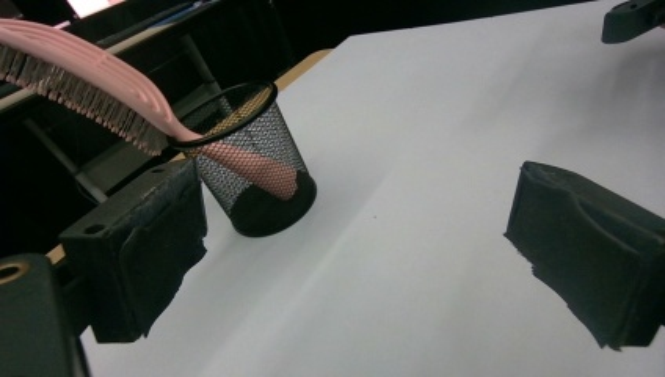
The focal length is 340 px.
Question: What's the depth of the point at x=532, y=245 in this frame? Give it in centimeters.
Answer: 8.6 cm

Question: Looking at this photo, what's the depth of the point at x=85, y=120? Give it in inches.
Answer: 58.3 in

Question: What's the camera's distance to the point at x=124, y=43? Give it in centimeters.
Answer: 123.5 cm

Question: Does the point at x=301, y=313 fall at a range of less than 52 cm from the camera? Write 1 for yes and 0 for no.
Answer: 1

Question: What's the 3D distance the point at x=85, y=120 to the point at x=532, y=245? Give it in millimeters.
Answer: 1826 mm

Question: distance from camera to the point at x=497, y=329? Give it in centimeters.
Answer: 17.2 cm

